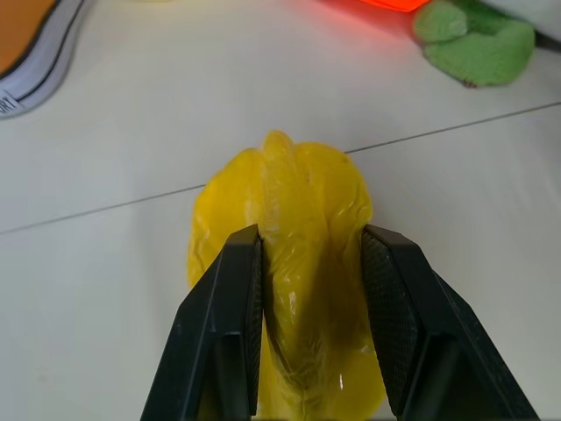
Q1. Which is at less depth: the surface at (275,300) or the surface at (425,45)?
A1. Looks like the surface at (275,300).

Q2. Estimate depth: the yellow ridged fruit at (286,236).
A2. Somewhere near 8.6 centimeters.

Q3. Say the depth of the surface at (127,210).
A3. Estimated at 17.9 centimeters.

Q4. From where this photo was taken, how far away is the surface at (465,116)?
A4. Its depth is about 18.4 centimeters.

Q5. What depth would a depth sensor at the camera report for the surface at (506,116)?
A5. Around 18.2 centimeters.

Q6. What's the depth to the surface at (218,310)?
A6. About 6.5 centimeters.

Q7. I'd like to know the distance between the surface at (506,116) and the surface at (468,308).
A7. 15.9 centimeters

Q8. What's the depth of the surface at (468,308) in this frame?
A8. 6.6 centimeters.

